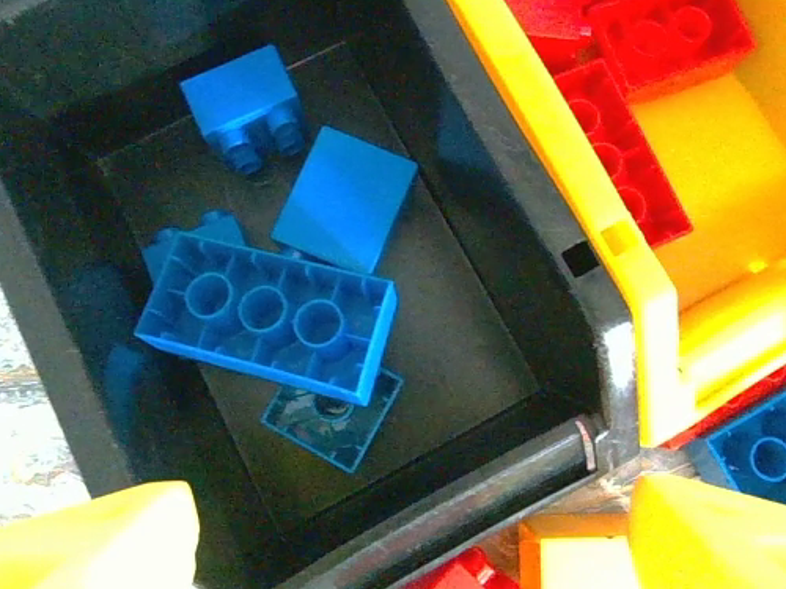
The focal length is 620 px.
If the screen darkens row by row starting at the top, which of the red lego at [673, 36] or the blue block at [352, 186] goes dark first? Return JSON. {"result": "the red lego"}
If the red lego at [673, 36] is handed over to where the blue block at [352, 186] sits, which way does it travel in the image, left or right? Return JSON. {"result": "left"}
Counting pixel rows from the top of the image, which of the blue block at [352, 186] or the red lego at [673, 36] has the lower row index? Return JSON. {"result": "the red lego"}
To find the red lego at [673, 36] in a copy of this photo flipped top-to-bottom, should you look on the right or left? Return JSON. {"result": "right"}
